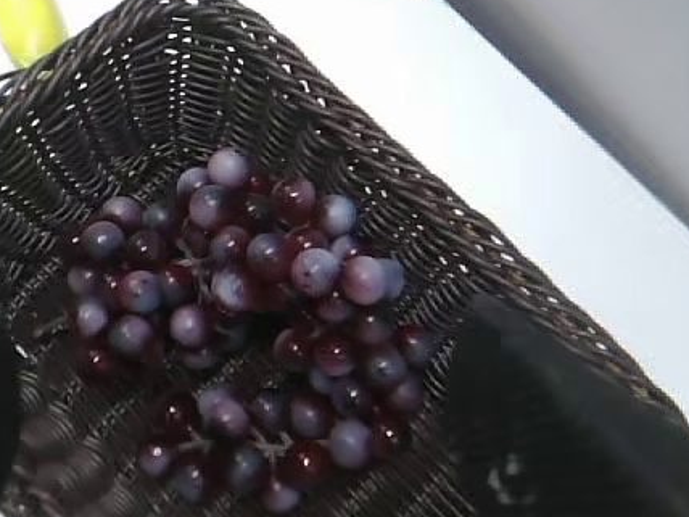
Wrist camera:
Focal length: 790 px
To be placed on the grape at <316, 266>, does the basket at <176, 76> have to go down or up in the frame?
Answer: down
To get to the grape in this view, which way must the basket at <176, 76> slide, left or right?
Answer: right
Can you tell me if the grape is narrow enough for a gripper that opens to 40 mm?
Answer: yes
